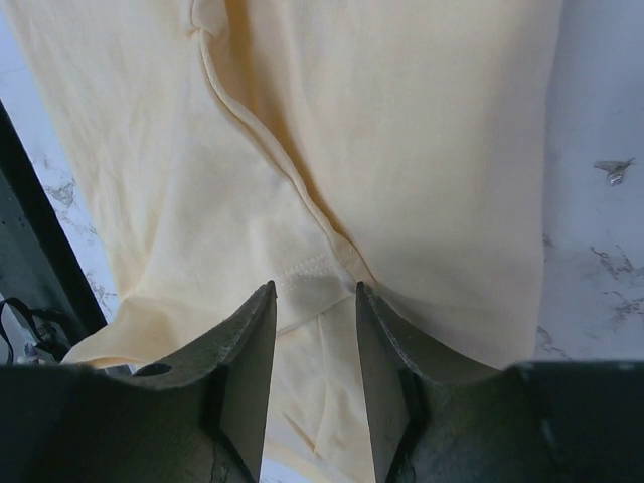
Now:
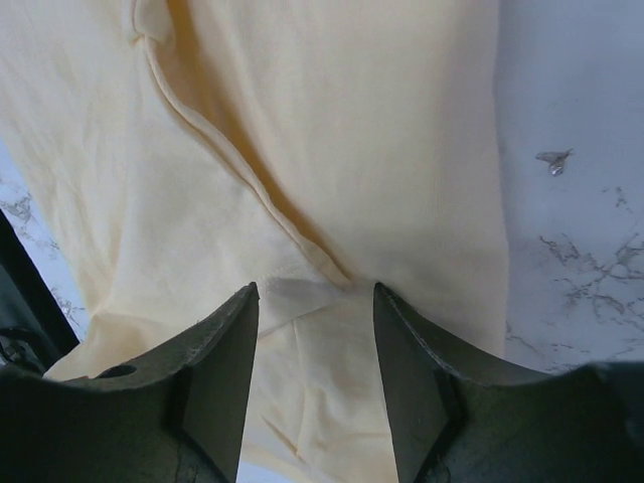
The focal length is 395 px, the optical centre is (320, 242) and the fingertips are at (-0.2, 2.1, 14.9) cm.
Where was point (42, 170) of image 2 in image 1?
[87, 156]
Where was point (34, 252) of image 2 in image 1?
[73, 236]
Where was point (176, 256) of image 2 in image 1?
[208, 244]
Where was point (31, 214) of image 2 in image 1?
[74, 200]
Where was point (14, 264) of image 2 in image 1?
[53, 248]
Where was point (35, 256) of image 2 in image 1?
[74, 240]
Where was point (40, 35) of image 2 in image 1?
[99, 27]
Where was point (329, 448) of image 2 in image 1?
[348, 446]
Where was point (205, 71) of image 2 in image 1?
[256, 65]
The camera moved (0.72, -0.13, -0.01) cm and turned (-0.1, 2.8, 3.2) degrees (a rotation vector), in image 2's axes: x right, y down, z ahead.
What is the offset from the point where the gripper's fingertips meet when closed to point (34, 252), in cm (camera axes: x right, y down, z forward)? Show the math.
In image 1: (73, 236)
Lens distortion: small, but the point shifts too little to triangulate reliably
Estimated depth: about 25.6 cm
Right of the camera: about -18.8 cm
Down from the camera: about 0.6 cm
From the fingertips = (right, down, depth) - fingertips = (-18.8, 0.6, 25.6) - (-0.2, 2.1, 14.9) = (-18.6, -1.5, 10.7) cm
If I closed now, would that point be between the fingertips? no
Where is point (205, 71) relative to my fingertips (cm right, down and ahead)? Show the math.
In image 1: (256, 65)
Lens distortion: small
With the camera's turn undone = (256, 65) rotated by (0.1, -2.8, -3.2) degrees = (226, 67)
Disparity in x = 226 - 205 = 21 px
Pixels from centre = 226 - 320 = -94 px
Depth = (focal length * move right - pixels from centre * move ahead) / disparity = (395 * 0.72 - (-94) * (-0.01)) / 21 = (284.4 - 0.94) / 21 = 283.46 / 21 = 13.5 cm
Right of the camera = (x - centre x) * depth / focal length = (205 - 320) * 13.5 / 395 = -3.9 cm
Down from the camera = (y - centre y) * depth / focal length = (71 - 242) * 13.5 / 395 = -5.8 cm
From the fingertips = (right, down, depth) - fingertips = (-3.9, -5.8, 13.5) - (-0.2, 2.1, 14.9) = (-3.7, -7.9, -1.4) cm
If I closed now, would that point be between the fingertips? no
